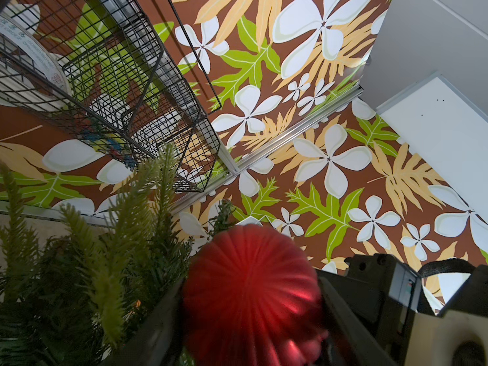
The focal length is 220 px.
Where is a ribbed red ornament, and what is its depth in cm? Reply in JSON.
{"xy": [251, 291], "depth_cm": 7.0}
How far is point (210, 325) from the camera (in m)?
0.068
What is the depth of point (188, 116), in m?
0.487
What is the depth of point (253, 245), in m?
0.080
